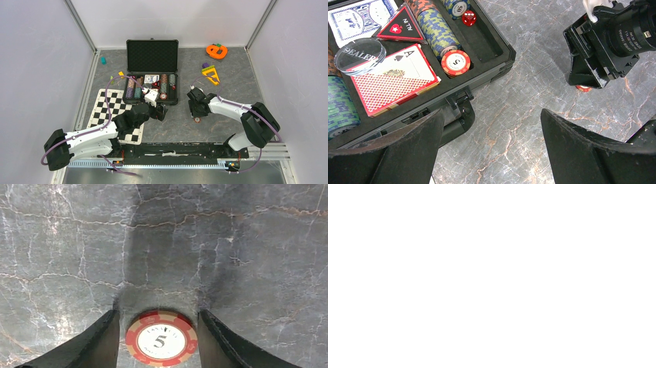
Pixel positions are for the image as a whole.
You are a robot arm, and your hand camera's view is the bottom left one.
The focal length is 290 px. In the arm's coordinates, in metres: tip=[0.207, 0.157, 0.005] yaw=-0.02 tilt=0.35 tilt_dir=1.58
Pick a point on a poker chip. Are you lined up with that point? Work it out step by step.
Poker chip: at (160, 339)
Where the gripper would land: (157, 315)
Offset right in the image: about 0.001 m
Offset up in the image: about -0.013 m
Image right, in the arm's axes = (cos(yaw), sin(yaw)) = (cos(-0.02), sin(-0.02)) = (1.000, -0.020)
Image up, in the arm's axes = (-sin(yaw), cos(yaw)) = (0.020, 1.000)
Move = offset right * image right + offset up * image up = 0.001 * (1.000, -0.020) + (-0.013) * (0.020, 1.000) = (0.001, -0.013) m
New position = tip + move = (0.207, 0.157) + (0.001, -0.013) = (0.208, 0.144) m
Distance to move = sqrt(0.001^2 + (-0.013)^2) = 0.013 m
Lined up (within 0.02 m)? 0.013 < 0.02, so yes
